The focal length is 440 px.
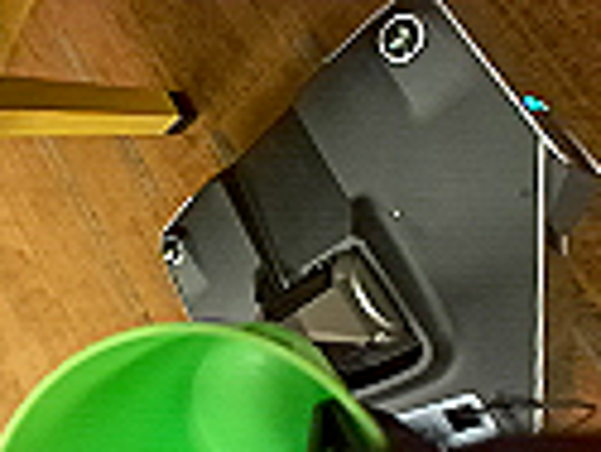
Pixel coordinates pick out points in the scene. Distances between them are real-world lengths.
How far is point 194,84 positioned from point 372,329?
81.8 centimetres

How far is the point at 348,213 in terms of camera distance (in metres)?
0.60

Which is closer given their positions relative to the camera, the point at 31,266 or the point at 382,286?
the point at 382,286

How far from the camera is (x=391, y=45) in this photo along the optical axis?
1.747 feet

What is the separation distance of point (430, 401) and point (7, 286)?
194.9 cm

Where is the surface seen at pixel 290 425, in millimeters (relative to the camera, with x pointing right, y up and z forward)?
(-4, -74, 160)

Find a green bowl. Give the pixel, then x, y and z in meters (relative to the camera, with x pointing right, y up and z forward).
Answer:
(180, 396), at (-0.049, -0.069, 0.174)

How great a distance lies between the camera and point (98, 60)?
48.72 inches

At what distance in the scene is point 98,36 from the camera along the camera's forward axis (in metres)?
1.22

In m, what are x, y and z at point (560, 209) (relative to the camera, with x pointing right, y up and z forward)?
(0.282, 0.018, 0.484)

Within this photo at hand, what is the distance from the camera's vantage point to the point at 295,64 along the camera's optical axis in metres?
0.92

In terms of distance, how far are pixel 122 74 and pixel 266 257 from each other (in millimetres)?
819

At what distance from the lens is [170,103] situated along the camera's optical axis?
101.3cm

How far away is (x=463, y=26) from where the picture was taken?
490 mm

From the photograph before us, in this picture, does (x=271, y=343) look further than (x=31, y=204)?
No

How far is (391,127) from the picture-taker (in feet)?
1.80

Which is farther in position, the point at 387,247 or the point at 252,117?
the point at 252,117

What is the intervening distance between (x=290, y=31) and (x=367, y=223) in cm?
54.2
